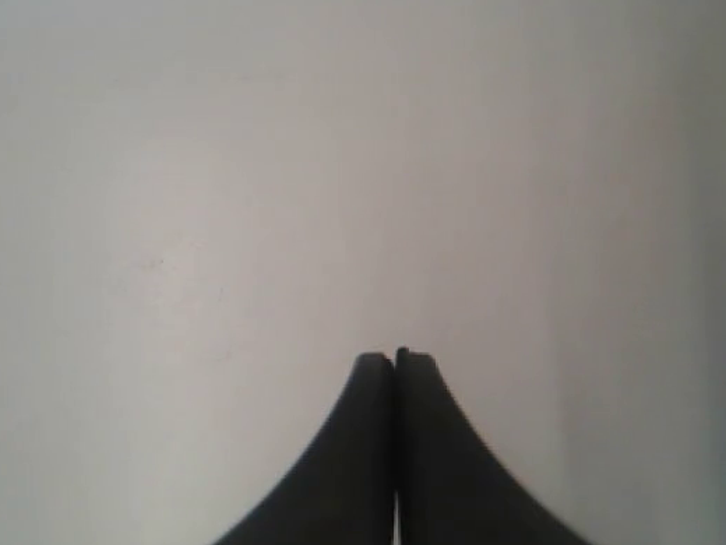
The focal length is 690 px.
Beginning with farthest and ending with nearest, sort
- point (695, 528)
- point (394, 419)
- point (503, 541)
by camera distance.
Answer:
point (695, 528), point (394, 419), point (503, 541)

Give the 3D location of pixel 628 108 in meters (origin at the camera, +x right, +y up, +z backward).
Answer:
(0.122, 0.075, -0.308)

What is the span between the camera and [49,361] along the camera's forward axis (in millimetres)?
308

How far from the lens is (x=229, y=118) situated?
318mm

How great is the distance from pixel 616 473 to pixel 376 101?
191mm

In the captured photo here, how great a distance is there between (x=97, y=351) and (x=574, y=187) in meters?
0.223

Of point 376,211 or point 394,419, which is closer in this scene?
point 394,419

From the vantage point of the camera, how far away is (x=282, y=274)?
0.308 m

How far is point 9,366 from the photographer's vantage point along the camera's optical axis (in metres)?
0.309

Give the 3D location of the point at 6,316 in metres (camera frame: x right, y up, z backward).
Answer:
(-0.156, -0.019, -0.312)

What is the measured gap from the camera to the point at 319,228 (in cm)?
31.0

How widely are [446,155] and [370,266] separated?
0.061 metres

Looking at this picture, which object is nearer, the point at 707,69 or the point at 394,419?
the point at 394,419

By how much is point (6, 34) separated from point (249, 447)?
225mm

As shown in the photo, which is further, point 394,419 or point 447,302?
point 447,302

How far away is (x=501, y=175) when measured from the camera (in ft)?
1.011

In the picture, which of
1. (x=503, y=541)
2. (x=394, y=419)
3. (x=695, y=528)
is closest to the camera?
(x=503, y=541)

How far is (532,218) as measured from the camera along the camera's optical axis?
305 mm

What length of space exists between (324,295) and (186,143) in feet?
0.316

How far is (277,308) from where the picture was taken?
1.005ft

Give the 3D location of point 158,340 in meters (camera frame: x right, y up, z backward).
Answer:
(-0.089, -0.029, -0.307)

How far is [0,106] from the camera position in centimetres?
32.4

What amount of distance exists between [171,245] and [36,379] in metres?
0.079
